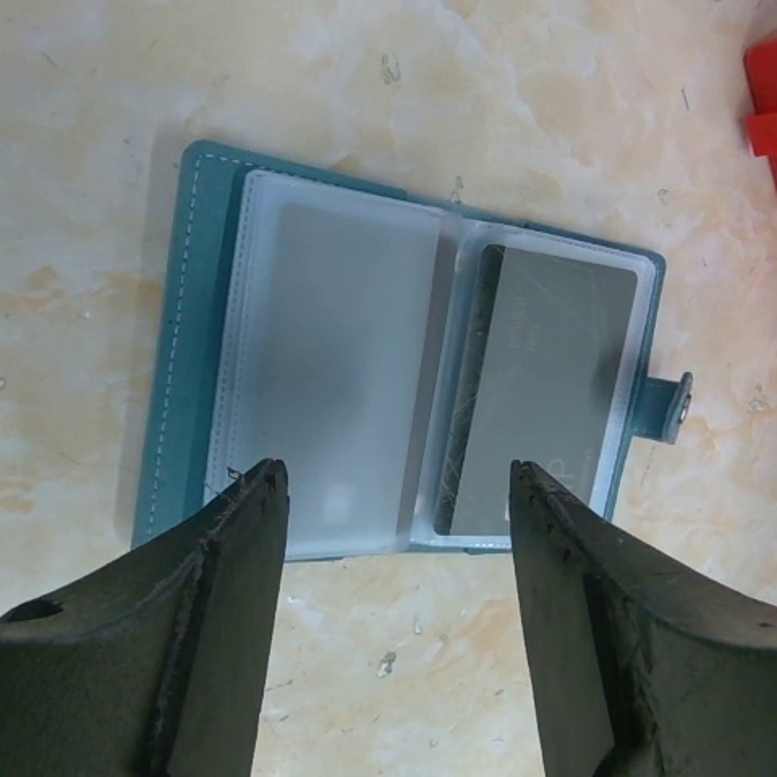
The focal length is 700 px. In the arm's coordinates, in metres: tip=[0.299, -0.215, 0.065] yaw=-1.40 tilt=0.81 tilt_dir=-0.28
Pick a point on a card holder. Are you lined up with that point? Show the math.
Card holder: at (340, 365)
Where the gripper would land if lowered straight down: (336, 441)
Offset right in the picture ≈ 0.001 m
Offset up in the picture ≈ 0.020 m
Picture right, in the arm's axes = (cos(yaw), sin(yaw)) = (cos(-1.40), sin(-1.40)) = (0.170, -0.985)
Picture up, in the arm's axes = (-sin(yaw), cos(yaw)) = (0.985, 0.170)
Move = offset right × picture right + offset up × picture up = 0.001 × (0.170, -0.985) + 0.020 × (0.985, 0.170) = (0.020, 0.002) m
Target = tip + move = (0.299, -0.215) + (0.020, 0.002) = (0.319, -0.213) m
Distance to move = √(0.020² + 0.002²) = 0.02010 m
Lined up (within 0.02 m)? 0.02010 ≥ 0.02, so no
